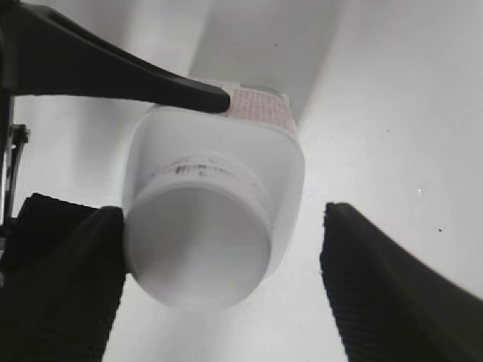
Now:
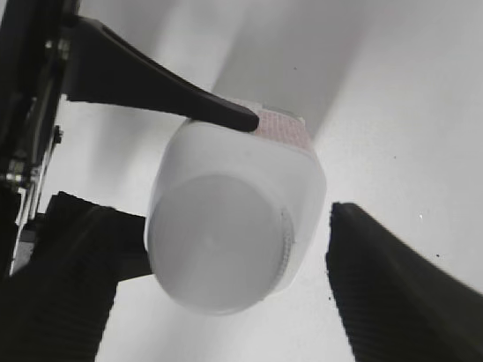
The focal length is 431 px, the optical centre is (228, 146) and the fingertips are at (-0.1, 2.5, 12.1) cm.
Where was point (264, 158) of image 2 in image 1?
[238, 141]
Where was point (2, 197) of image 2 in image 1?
out of view
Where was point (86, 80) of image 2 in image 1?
[30, 71]
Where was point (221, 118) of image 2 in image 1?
[189, 101]
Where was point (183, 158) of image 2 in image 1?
[151, 147]
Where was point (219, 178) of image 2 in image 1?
[192, 167]
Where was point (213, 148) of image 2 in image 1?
[182, 133]
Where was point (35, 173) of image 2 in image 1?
out of view
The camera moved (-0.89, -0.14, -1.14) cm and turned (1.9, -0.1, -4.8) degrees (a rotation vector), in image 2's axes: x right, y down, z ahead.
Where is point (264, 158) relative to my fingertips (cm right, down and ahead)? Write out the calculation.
Same point in image 1: (238, 141)
Lens distortion: small
With the camera's turn undone = (238, 141) rotated by (-1.9, 0.1, 4.8) degrees = (239, 156)
Disparity in x = 239 − 264 = -25 px
Pixels from centre = 239 − 228 = 11 px
Depth = (focal length × move right − pixels from centre × move ahead) ÷ disparity = (431 × (-0.89) − 11 × (-1.14)) ÷ (-25) = (-383.59 − (-12.54)) ÷ (-25) = -371.05 ÷ (-25) = 14.8 cm
Right of the camera = (x − centre x) × depth ÷ focal length = (264 − 228) × 14.8 ÷ 431 = 1.2 cm
Down from the camera = (y − centre y) × depth ÷ focal length = (158 − 146) × 14.8 ÷ 431 = 0.4 cm
Offset = (right, down, depth) − fingertips = (1.2, 0.4, 14.8) − (-0.1, 2.5, 12.1) = (1.3, -2.1, 2.7) cm
If I closed now, would that point be between the fingertips? no
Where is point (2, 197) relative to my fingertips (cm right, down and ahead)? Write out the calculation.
Same point in image 1: out of view, so can't triangulate
Depth ≈ 15.3 cm
Right of the camera = (x − centre x) × depth ÷ focal length = (2 − 228) × 15.3 ÷ 431 = -8.0 cm
Down from the camera = (y − centre y) × depth ÷ focal length = (197 − 146) × 15.3 ÷ 431 = 1.8 cm
Offset = (right, down, depth) − fingertips = (-8.0, 1.8, 15.3) − (-0.1, 2.5, 12.1) = (-7.9, -0.7, 3.2) cm
If I closed now, would that point be between the fingertips? no
